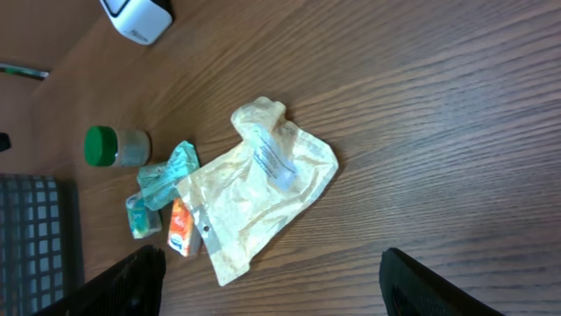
### How long is the white barcode label, as best you can tell? Give it in centimeters.
6.5

### Is the grey basket nearer to the camera than the white barcode label, or the other way round?
white barcode label

### Am I right that the white barcode label is wider than 6 cm?
No.

### which is deeper the jar lid or the packet at (248,192)
jar lid

